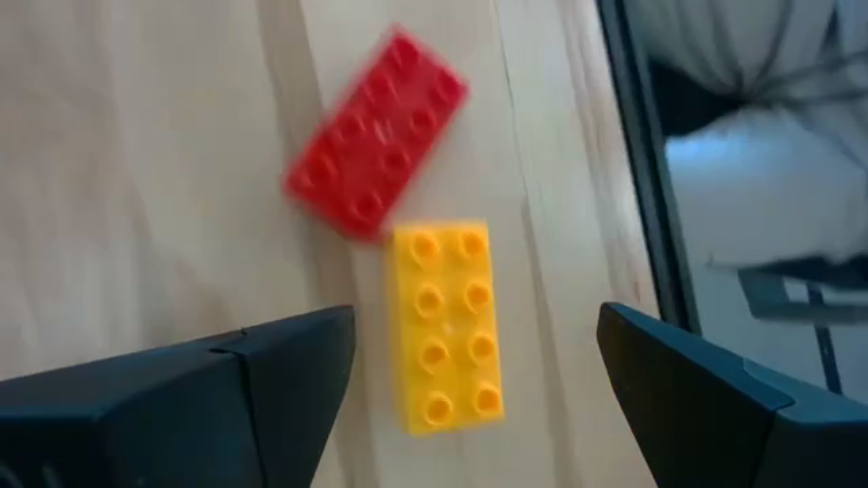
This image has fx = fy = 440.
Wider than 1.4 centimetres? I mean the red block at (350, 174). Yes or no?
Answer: yes
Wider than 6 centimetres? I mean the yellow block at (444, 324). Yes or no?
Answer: no
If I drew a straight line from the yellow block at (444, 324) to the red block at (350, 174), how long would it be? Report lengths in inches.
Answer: 2.1 inches
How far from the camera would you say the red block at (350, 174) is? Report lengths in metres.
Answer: 0.128 metres
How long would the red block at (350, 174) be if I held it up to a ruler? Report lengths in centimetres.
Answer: 6.3 centimetres
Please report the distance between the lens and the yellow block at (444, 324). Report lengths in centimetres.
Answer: 13.1 centimetres
